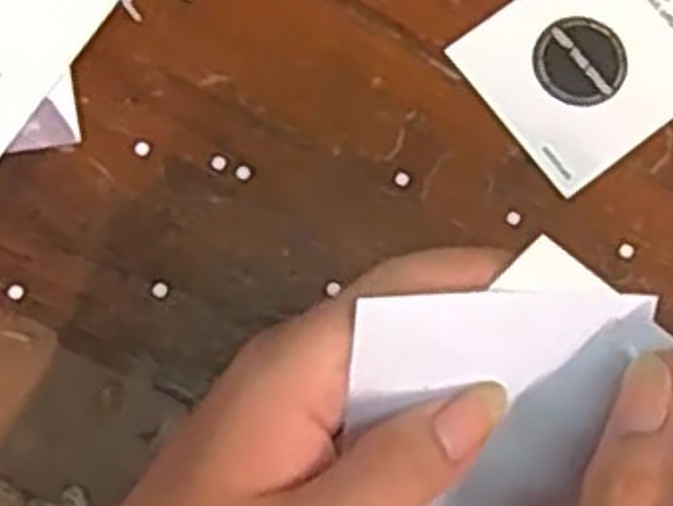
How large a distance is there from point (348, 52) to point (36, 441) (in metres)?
0.150

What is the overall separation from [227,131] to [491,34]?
89 mm

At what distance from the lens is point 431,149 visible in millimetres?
361

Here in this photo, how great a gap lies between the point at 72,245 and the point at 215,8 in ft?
0.285

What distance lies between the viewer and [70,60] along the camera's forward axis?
35.4 centimetres

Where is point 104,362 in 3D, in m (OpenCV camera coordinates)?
(-0.068, 0.032, 0.346)

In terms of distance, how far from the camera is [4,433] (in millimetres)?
340

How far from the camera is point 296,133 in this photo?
1.187ft

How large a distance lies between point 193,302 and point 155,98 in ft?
0.213

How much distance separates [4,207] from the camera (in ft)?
1.166

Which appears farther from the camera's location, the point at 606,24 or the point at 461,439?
the point at 606,24

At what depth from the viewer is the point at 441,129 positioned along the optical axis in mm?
362

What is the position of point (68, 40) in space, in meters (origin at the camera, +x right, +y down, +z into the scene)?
(-0.081, -0.064, 0.352)

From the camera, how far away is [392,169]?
14.16 inches

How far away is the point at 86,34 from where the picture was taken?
13.91 inches

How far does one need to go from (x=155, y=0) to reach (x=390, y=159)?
9.0 centimetres

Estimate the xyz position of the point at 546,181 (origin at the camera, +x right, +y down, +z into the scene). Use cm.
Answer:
(6.5, -2.2, 35.8)

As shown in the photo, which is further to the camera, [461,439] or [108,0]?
[108,0]

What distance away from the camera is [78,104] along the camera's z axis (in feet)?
1.176

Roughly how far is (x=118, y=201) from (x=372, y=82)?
0.284 feet
